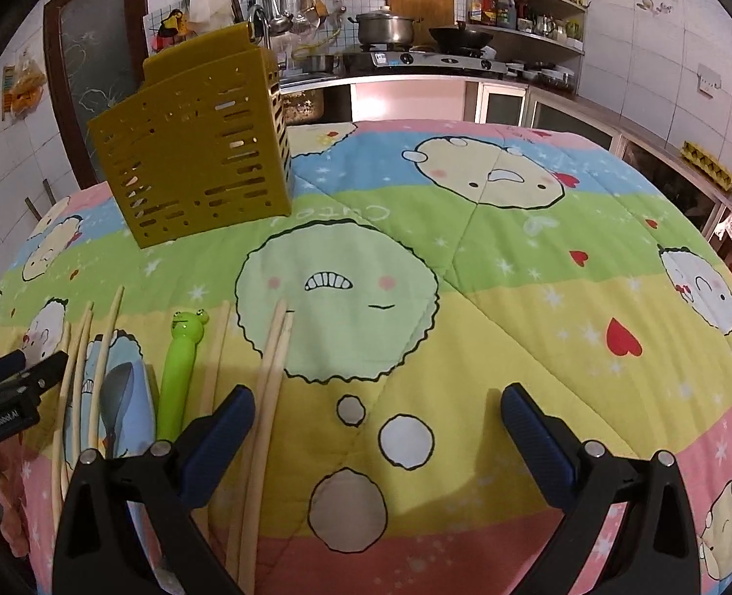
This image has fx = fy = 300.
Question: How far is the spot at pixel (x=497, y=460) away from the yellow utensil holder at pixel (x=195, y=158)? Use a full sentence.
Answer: The straight-line distance between the spot at pixel (x=497, y=460) and the yellow utensil holder at pixel (x=195, y=158) is 25.1 centimetres.

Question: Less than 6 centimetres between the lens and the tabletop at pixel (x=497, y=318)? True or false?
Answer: false

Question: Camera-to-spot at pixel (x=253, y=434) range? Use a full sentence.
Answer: The depth of the spot at pixel (x=253, y=434) is 11.0 centimetres.

